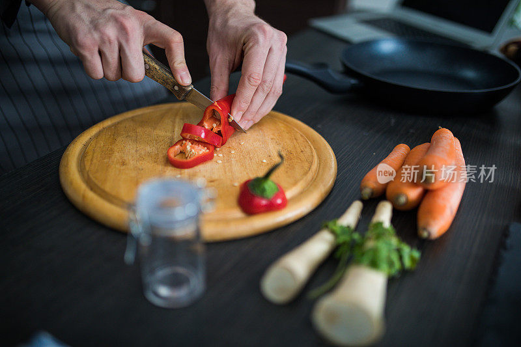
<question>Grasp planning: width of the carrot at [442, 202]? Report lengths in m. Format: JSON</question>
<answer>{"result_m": 0.039}</answer>
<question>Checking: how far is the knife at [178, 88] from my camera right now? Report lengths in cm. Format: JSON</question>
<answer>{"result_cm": 71.8}</answer>
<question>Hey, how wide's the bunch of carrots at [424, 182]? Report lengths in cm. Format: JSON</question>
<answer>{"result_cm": 12.7}</answer>
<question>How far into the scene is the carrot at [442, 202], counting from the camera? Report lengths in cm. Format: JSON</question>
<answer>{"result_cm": 57.5}</answer>
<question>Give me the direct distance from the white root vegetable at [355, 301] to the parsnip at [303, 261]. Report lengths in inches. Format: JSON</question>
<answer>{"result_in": 3.0}</answer>
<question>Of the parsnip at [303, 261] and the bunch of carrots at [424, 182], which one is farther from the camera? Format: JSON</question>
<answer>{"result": "bunch of carrots"}</answer>
